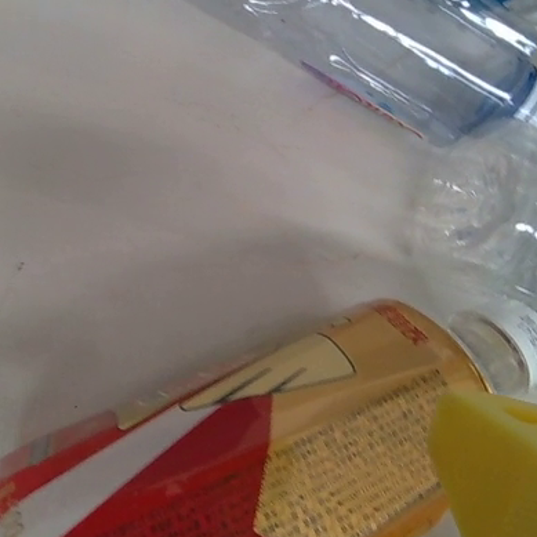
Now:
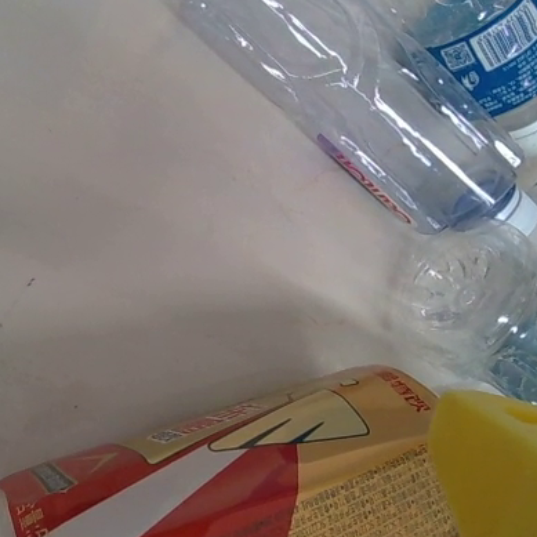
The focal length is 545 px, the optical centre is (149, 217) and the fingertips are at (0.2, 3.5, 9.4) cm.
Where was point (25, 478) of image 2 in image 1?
[21, 452]
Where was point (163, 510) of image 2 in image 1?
[128, 474]
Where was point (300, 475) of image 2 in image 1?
[273, 425]
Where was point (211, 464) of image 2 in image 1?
[181, 424]
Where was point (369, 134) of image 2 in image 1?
[357, 51]
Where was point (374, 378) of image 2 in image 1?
[369, 313]
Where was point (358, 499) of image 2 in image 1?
[340, 442]
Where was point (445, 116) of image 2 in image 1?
[438, 14]
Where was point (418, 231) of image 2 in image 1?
[434, 145]
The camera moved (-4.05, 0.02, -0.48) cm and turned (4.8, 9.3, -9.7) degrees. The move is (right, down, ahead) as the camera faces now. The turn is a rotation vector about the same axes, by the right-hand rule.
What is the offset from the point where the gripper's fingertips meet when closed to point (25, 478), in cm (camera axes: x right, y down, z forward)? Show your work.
Same point in image 1: (21, 452)
Lens distortion: small
Without the rotation = (21, 452) rotated by (-4.8, -9.3, 9.7) degrees = (-131, 489)
Disparity in x = -131 - 25 = -156 px
Pixels from centre = -131 - 149 = -280 px
Depth = (focal length · move right - pixels from centre · move ahead) / disparity = (545 · (-4.05) - (-280) · (-0.48)) / (-156) = (-2207.25 - 134.4) / (-156) = -2341.65 / (-156) = 15.0 cm
Right of the camera = (x - centre x) · depth / focal length = (25 - 149) · 15.0 / 545 = -3.4 cm
Down from the camera = (y - centre y) · depth / focal length = (478 - 217) · 15.0 / 545 = 7.2 cm
From the fingertips = (right, down, depth) - fingertips = (-3.4, 7.2, 15.0) - (0.2, 3.5, 9.4) = (-3.6, 3.7, 5.6) cm
Between the fingers? no
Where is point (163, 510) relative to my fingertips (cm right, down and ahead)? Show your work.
Same point in image 1: (128, 474)
Lens distortion: small
Without the rotation = (128, 474) rotated by (-4.8, -9.3, 9.7) degrees = (-15, 524)
Disparity in x = -15 - 163 = -178 px
Pixels from centre = -15 - 149 = -164 px
Depth = (focal length · move right - pixels from centre · move ahead) / disparity = (545 · (-4.05) - (-164) · (-0.48)) / (-178) = (-2207.25 - 78.72) / (-178) = -2285.97 / (-178) = 12.8 cm
Right of the camera = (x - centre x) · depth / focal length = (163 - 149) · 12.8 / 545 = 0.3 cm
Down from the camera = (y - centre y) · depth / focal length = (510 - 217) · 12.8 / 545 = 6.9 cm
From the fingertips = (right, down, depth) - fingertips = (0.3, 6.9, 12.8) - (0.2, 3.5, 9.4) = (0.1, 3.4, 3.4) cm
Between the fingers? no
